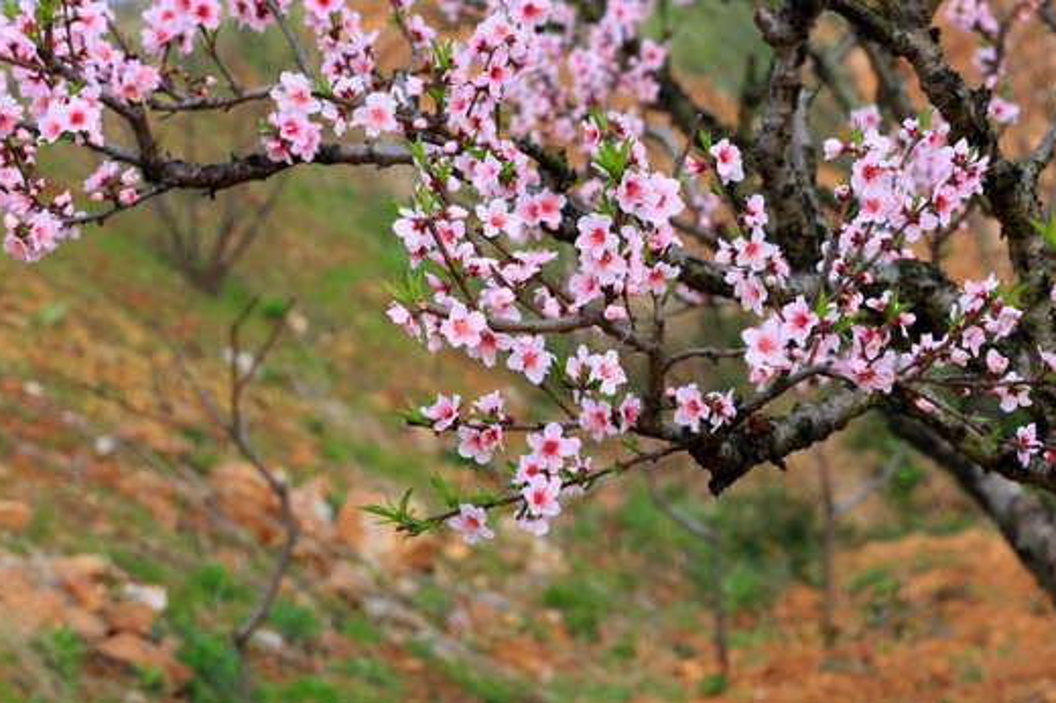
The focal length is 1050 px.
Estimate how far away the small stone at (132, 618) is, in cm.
572.3
